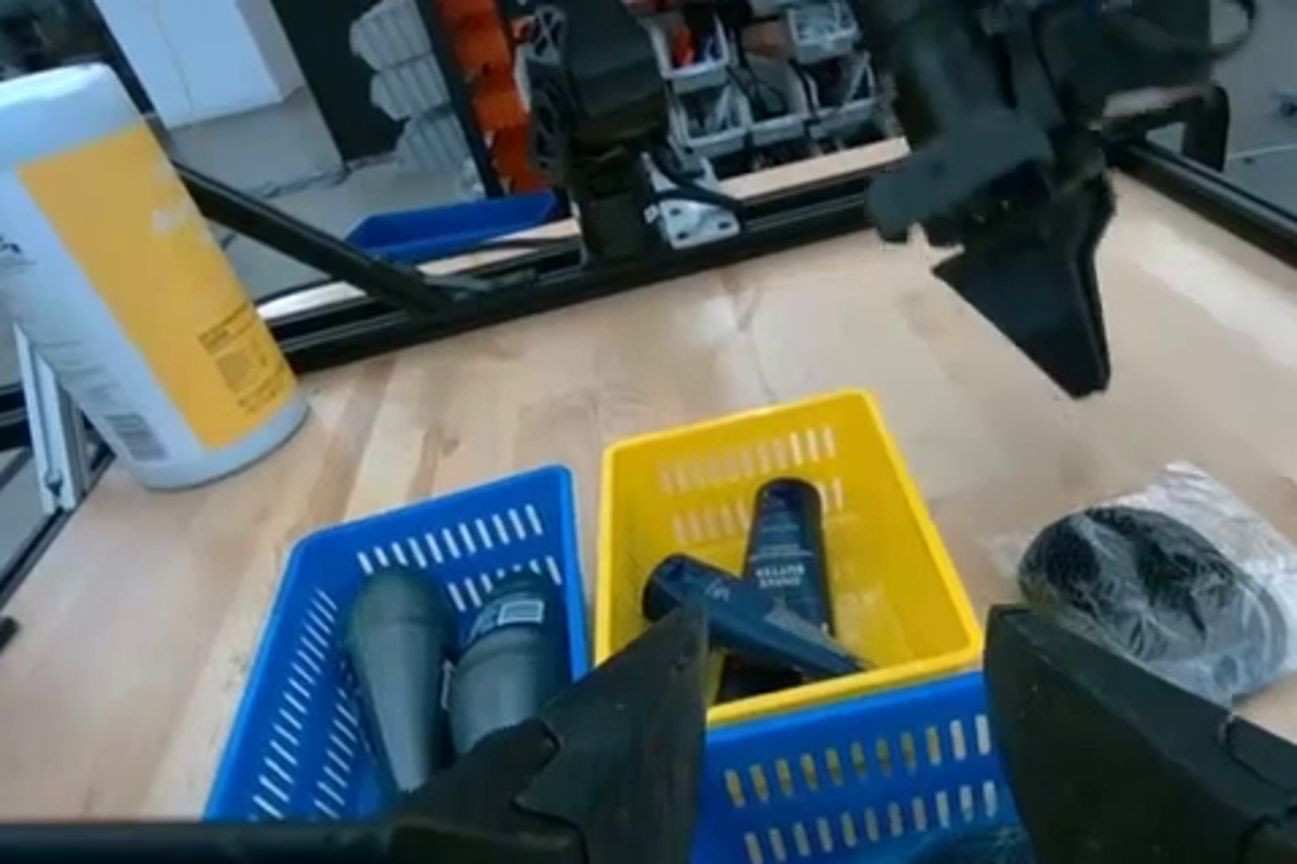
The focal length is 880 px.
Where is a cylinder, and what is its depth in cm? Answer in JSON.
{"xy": [31, 163], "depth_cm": 41.1}
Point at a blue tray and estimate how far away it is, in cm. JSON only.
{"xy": [488, 532], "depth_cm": 35.8}
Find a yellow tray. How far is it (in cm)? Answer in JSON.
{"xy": [686, 472], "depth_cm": 36.5}
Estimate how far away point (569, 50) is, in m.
0.516
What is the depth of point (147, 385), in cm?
47.7
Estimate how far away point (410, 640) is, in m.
0.312
